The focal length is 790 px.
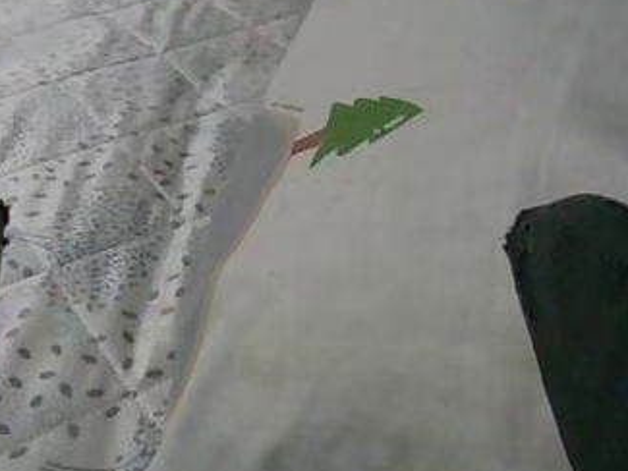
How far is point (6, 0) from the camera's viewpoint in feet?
2.35

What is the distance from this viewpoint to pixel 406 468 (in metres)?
0.26

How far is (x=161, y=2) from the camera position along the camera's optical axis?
0.73m

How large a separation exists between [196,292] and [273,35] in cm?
32.5

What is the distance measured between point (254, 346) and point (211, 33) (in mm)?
464

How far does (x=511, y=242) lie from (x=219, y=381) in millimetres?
192

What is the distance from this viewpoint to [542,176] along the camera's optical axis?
0.910 feet

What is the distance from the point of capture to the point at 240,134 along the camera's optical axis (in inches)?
22.54

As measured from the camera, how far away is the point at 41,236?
46.6cm

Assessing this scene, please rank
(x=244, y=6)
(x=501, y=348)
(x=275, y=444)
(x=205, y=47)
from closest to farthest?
1. (x=501, y=348)
2. (x=275, y=444)
3. (x=205, y=47)
4. (x=244, y=6)

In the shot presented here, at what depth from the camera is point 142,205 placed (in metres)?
0.50

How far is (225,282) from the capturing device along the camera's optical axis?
1.021 ft

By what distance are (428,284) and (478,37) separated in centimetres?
12.9

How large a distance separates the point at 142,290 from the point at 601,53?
26.2 centimetres

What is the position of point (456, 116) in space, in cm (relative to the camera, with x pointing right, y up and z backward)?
(5.3, 4.6, -31.1)

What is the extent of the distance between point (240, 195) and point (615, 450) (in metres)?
0.28

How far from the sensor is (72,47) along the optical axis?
0.66m

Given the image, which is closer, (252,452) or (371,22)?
(252,452)

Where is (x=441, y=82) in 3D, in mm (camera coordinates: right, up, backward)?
(51, 63, -329)

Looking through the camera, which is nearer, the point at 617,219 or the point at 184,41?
the point at 617,219

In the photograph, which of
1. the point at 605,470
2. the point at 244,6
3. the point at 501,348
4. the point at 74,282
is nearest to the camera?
the point at 605,470

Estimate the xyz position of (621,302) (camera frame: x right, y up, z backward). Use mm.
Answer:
(30, -7, -86)

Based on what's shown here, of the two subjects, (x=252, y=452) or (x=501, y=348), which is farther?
(x=252, y=452)
